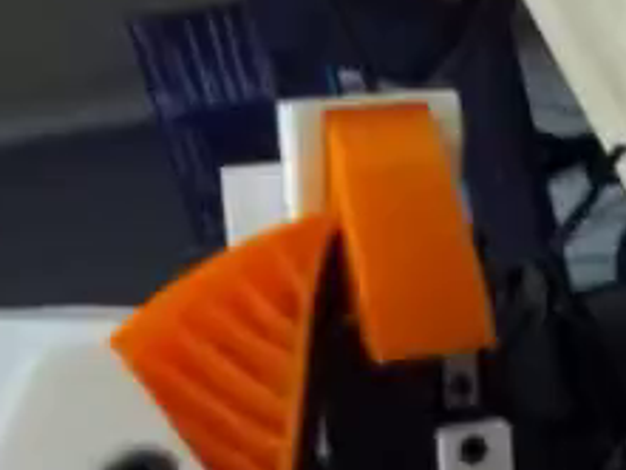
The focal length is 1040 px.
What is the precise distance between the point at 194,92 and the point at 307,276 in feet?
6.02

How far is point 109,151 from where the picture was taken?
3142 mm

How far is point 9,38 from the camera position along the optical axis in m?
3.08

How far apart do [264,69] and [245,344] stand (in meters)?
1.82

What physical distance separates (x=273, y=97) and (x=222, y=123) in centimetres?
11.0

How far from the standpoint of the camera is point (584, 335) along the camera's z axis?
0.40 m

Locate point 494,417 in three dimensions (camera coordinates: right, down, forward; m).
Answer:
(0.047, 0.048, 0.267)

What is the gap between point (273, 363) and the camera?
142mm

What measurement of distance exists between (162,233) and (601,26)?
2.44 meters

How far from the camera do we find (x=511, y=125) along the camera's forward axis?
81.6 cm

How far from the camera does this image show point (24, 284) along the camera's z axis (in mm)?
2853

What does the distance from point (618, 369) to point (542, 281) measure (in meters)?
0.06

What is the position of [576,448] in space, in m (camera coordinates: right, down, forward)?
(0.102, 0.083, 0.393)

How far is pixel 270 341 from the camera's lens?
0.482ft

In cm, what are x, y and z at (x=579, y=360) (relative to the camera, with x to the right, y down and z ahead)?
(10.3, 4.9, 39.2)

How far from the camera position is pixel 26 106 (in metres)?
3.21

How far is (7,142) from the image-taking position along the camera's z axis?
3.18m
